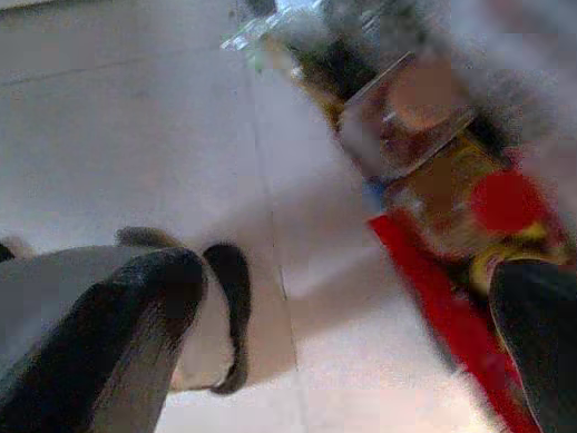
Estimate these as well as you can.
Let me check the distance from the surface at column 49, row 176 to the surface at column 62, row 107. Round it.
10cm
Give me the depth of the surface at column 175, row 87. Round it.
63cm
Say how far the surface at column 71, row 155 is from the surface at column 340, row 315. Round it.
43cm
